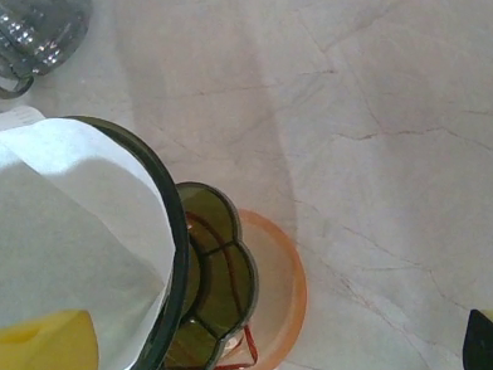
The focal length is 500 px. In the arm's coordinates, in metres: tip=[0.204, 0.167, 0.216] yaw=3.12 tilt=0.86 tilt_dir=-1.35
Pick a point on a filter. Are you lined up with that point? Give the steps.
Filter: at (15, 242)
Spot straight below the gripper: (379, 337)
Gap right in the picture ≈ -0.121 m
Gap up in the picture ≈ 0.033 m
Picture right, in the arm's axes = (cos(yaw), sin(yaw)) = (cos(3.12), sin(3.12)) = (-1.000, 0.022)
Picture up, in the arm's axes = (-sin(yaw), cos(yaw)) = (-0.022, -1.000)
Move = gap right * picture right + gap up * picture up = -0.121 * (-1.000, 0.022) + 0.033 * (-0.022, -1.000) = (0.120, -0.036) m
New position = tip + move = (0.204, 0.167) + (0.120, -0.036) = (0.324, 0.131) m
Length of the move = sqrt(0.120^2 + (-0.036)^2) = 0.125 m
Lined up (within 0.02 m)? 0.125 >= 0.02, so no
